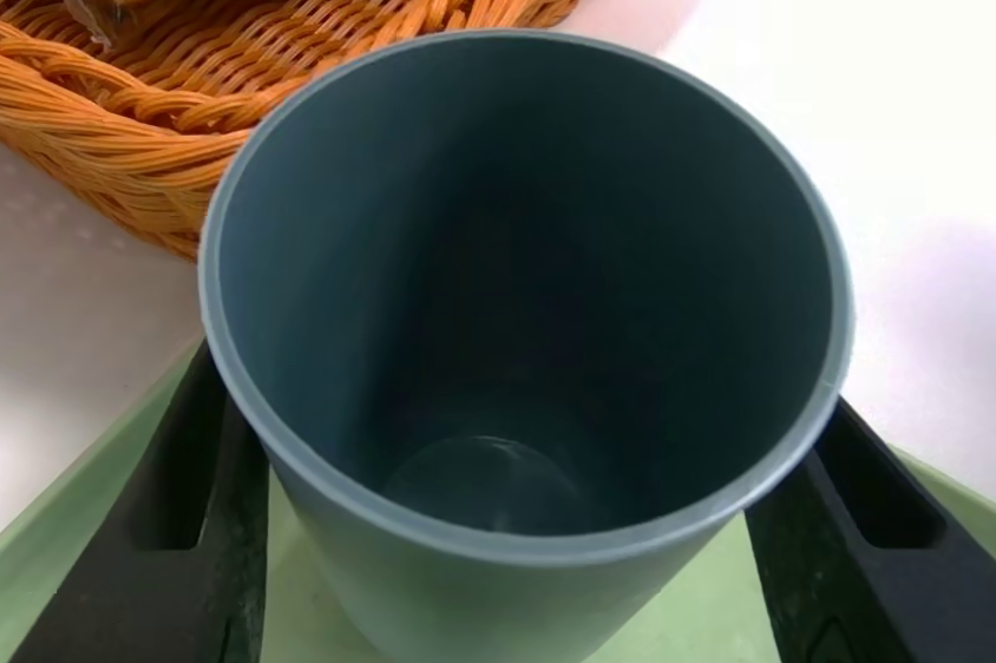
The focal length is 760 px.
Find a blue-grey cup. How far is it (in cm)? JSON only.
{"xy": [525, 271], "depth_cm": 13.5}
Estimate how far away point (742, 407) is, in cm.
10.1
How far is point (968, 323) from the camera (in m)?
0.228
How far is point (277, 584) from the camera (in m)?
0.168
